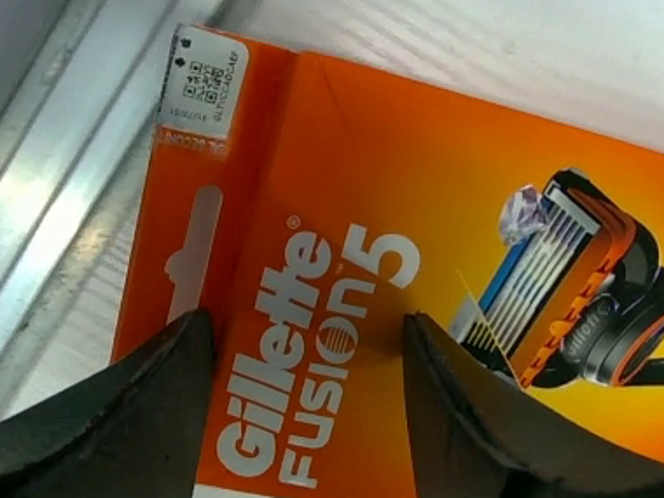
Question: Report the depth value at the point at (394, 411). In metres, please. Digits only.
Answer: 0.159

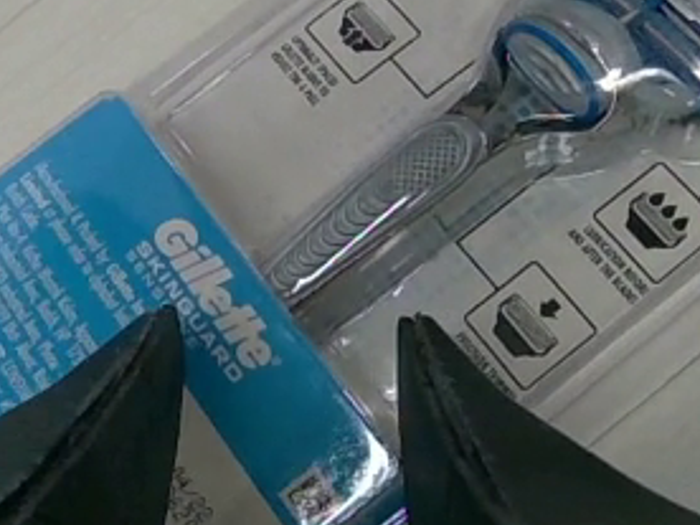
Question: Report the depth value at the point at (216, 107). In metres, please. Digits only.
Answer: 0.188

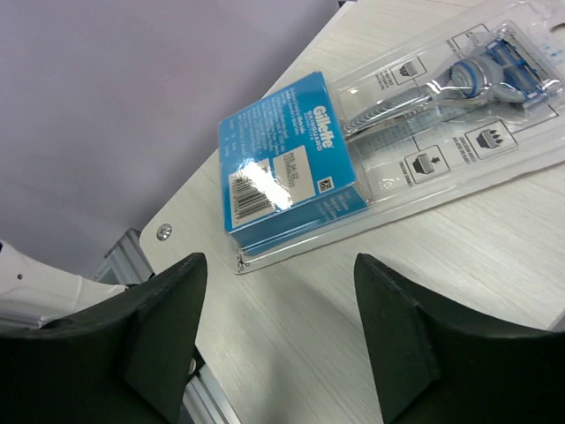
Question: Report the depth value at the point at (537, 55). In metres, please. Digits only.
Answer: 0.158

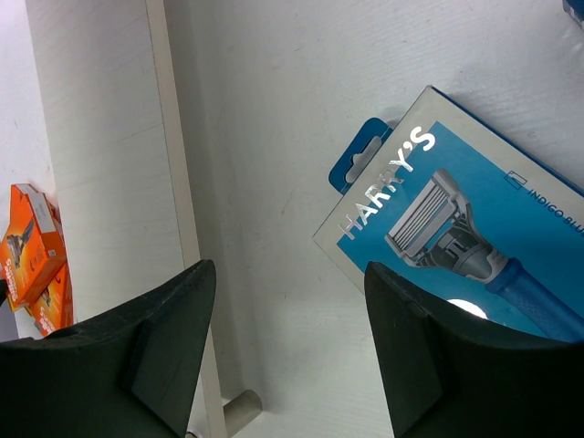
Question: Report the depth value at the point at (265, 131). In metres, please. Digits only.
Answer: 0.283

